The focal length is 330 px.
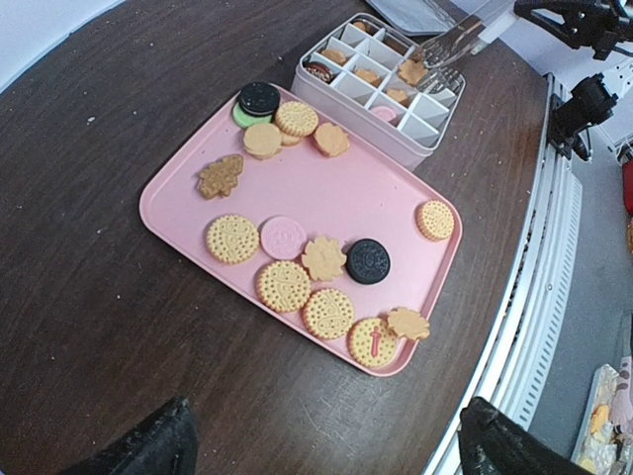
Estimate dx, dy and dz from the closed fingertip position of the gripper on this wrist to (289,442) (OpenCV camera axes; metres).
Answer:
(-0.034, 0.125, 0.175)

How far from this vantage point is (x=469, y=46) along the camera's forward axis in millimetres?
273

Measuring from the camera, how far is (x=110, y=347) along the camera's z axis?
9.76 inches

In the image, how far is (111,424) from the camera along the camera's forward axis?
22.7 cm

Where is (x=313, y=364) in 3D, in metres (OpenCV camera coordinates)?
(-0.011, 0.108, 0.296)

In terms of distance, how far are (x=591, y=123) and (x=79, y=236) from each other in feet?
2.689

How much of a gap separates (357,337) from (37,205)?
0.360 metres

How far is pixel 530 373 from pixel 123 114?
593mm

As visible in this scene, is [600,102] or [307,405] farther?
[600,102]

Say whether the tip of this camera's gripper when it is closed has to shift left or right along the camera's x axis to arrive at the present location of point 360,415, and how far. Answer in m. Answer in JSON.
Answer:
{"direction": "right", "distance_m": 0.033}

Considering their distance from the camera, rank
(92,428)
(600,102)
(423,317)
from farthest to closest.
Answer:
(600,102), (423,317), (92,428)

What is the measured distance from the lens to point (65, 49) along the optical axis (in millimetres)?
312

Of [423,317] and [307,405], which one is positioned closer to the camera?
[307,405]

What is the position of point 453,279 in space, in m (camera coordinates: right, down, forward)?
(0.148, 0.037, 0.365)

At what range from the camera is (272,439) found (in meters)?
0.265

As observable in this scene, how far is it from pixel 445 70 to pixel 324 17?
245 mm

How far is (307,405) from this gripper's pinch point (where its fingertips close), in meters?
0.212

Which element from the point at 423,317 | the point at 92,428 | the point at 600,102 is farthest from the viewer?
the point at 600,102

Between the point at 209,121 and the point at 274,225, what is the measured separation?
0.448 feet

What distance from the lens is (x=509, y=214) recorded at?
42.5 centimetres

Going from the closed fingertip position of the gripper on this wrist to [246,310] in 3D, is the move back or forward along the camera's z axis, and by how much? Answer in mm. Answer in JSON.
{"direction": "forward", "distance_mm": 201}

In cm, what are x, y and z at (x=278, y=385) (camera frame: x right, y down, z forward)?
(-4.2, 12.4, 28.2)

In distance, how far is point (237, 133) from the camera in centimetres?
34.0

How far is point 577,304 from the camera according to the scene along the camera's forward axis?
1.377 feet

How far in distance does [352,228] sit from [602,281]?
49.7 cm

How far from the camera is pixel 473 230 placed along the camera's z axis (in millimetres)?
395

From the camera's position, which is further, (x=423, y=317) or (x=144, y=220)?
(x=423, y=317)
